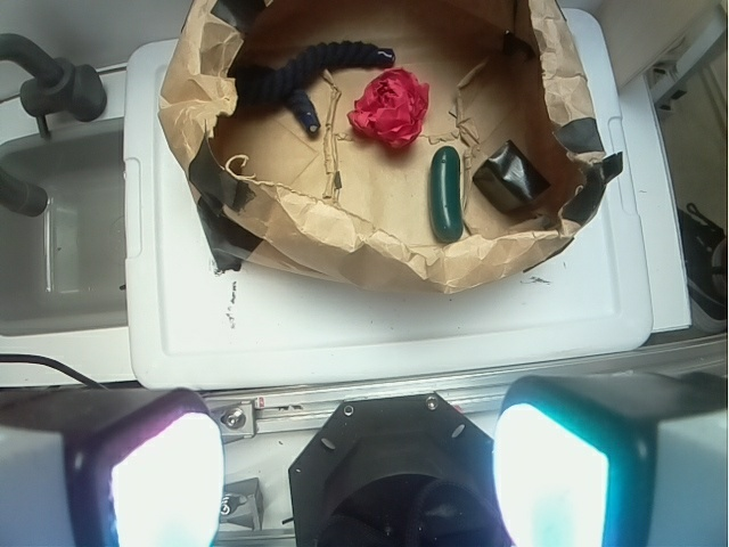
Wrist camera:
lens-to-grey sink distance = 32.6 centimetres
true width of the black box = 4.0 centimetres
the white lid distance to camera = 29.1 centimetres
